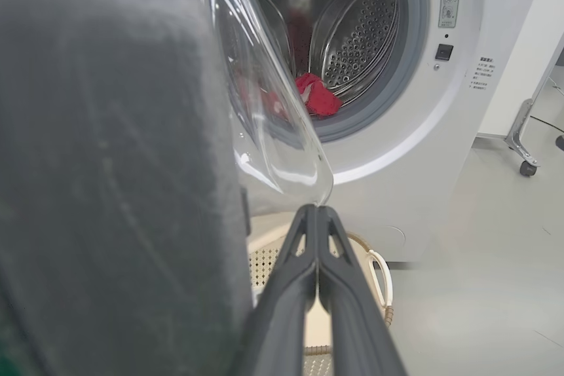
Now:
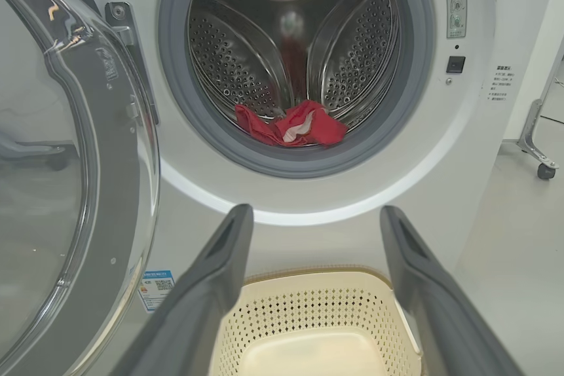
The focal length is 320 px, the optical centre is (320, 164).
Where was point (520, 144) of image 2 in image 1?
[507, 140]
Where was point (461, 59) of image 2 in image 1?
[449, 47]
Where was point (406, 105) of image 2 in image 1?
[396, 85]
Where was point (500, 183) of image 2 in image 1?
[482, 174]
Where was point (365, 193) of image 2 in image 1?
[351, 163]
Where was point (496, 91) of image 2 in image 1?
[477, 80]
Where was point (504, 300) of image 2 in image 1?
[469, 277]
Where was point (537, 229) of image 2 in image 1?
[510, 219]
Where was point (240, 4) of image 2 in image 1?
out of view
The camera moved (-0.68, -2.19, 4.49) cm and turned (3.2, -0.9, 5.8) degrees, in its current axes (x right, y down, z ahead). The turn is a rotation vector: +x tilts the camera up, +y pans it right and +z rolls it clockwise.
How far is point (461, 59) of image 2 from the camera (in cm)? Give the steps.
Same point in image 1: (449, 47)
Lens distortion: small
Corrected for the turn = (449, 47) rotated by (-3.2, 0.9, -5.8) degrees = (441, 54)
Shift in x = 441 - 461 = -20 px
Pixels from centre = 441 - 320 = 121 px
Depth = (focal length * move right - pixels from centre * move ahead) / shift = (320 * (-0.68) - 121 * 4.49) / (-20) = (-217.6 - 543.29) / (-20) = -760.89 / (-20) = 38.0 cm
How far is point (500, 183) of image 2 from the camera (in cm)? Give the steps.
Same point in image 1: (482, 174)
Lens distortion: small
Corrected for the turn = (482, 174) rotated by (-3.2, 0.9, -5.8) degrees = (490, 175)
Shift in x = 490 - 500 = -10 px
Pixels from centre = 490 - 320 = 170 px
Depth = (focal length * move right - pixels from centre * move ahead) / shift = (320 * (-0.68) - 170 * 4.49) / (-10) = (-217.6 - 763.3) / (-10) = -980.9 / (-10) = 98.1 cm
